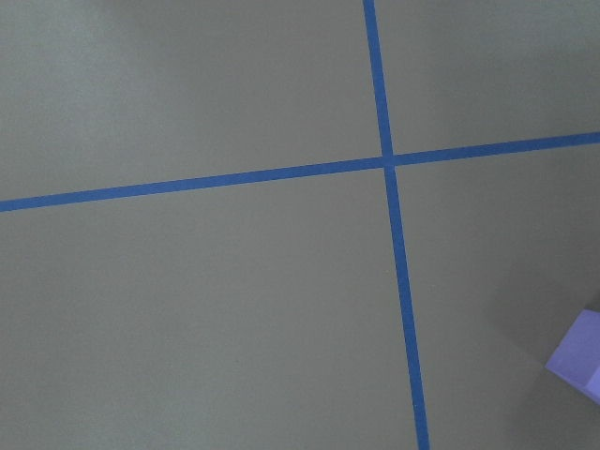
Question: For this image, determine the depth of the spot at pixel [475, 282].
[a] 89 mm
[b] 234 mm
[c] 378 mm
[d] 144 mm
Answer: [c]

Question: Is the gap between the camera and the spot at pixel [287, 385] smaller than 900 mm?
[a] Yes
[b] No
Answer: [a]

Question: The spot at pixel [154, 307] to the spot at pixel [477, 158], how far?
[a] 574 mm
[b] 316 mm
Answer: [b]

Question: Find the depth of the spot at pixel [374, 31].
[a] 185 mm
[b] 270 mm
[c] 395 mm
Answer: [c]

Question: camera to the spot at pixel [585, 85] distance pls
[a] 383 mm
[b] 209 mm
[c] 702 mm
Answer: [a]

